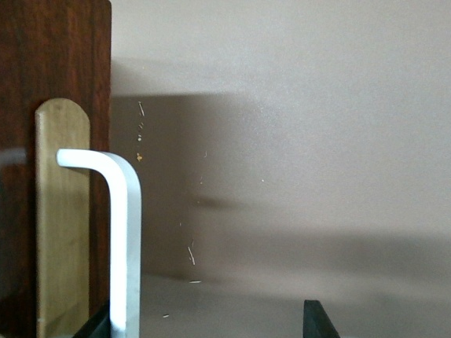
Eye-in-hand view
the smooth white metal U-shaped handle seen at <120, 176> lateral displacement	Left by 1.4 inches.
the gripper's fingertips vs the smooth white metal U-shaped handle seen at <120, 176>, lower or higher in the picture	Lower.
